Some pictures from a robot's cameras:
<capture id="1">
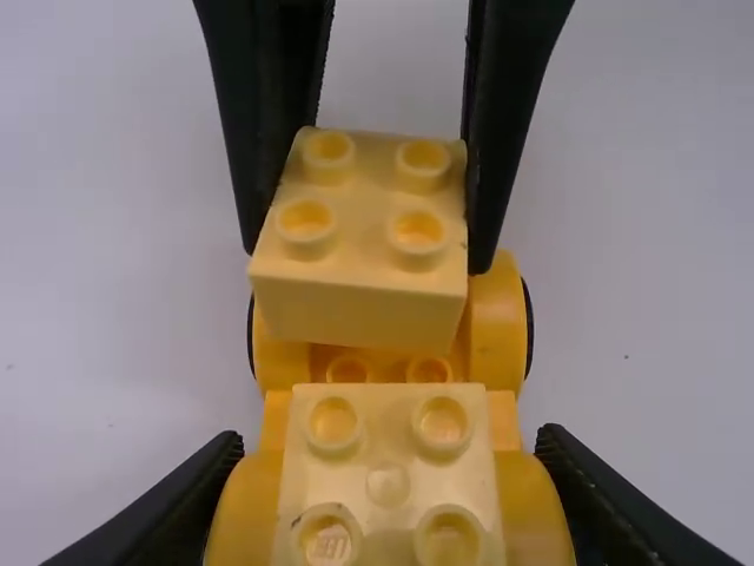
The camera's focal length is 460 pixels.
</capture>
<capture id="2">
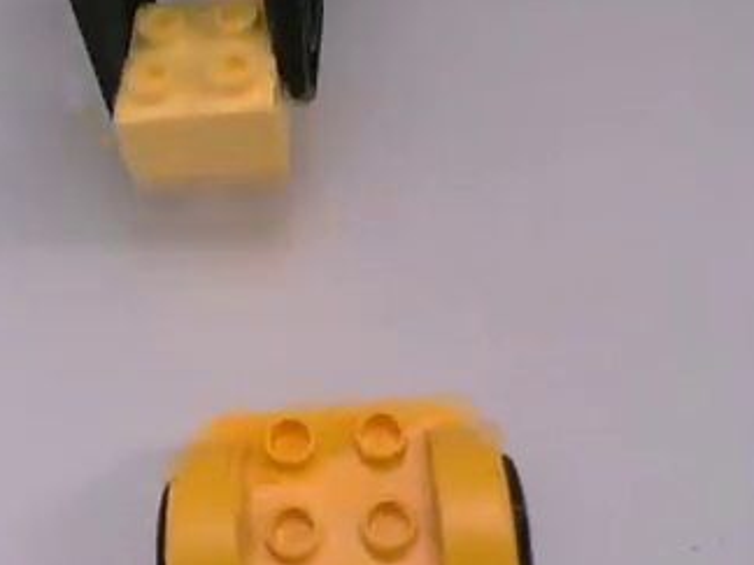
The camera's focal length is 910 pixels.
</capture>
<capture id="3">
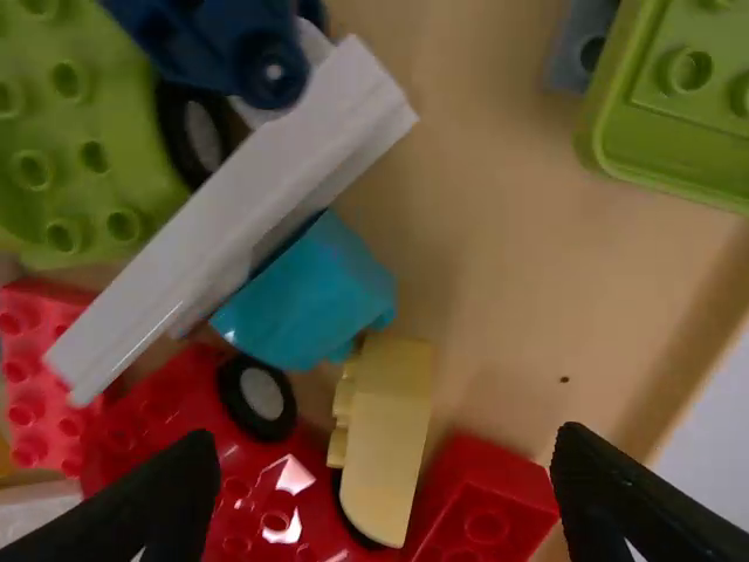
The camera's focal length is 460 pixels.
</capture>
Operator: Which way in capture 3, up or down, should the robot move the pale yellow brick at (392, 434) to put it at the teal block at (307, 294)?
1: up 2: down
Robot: 1
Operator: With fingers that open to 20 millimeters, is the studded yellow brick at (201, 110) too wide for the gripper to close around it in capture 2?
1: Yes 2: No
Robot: 1
